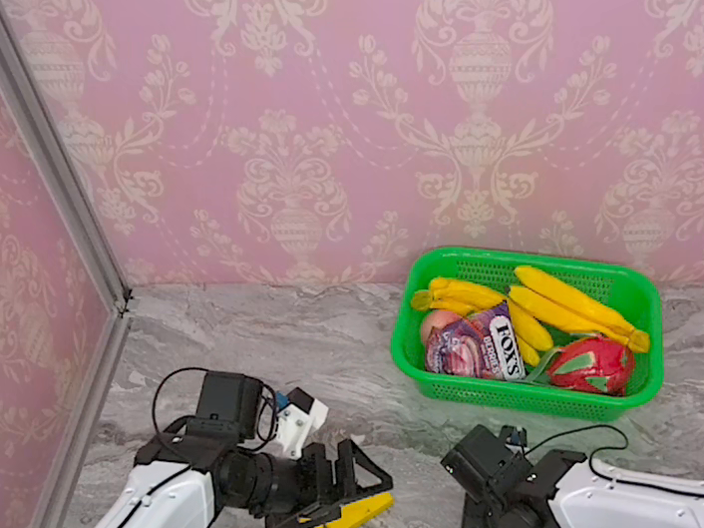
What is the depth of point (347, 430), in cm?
106.0
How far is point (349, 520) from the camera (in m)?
0.96
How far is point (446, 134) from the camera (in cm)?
103.3
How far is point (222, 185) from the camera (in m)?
1.11
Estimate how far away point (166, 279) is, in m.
1.26
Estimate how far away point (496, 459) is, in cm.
75.3
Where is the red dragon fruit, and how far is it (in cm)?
(595, 363), 101.6 cm
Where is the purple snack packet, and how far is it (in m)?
(479, 342), 1.062 m
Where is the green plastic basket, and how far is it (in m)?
(636, 293), 1.125 m
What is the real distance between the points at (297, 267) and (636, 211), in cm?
55.2
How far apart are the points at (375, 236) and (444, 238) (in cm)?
10.9
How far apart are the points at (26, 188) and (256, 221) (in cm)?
31.6
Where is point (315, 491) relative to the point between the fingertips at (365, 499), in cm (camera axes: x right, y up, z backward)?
-4.1, 2.6, 9.7
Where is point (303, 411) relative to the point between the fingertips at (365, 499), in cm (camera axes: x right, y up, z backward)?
-6.6, 10.1, 2.6
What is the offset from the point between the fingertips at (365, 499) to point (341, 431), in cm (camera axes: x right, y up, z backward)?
-5.4, 5.6, -22.0
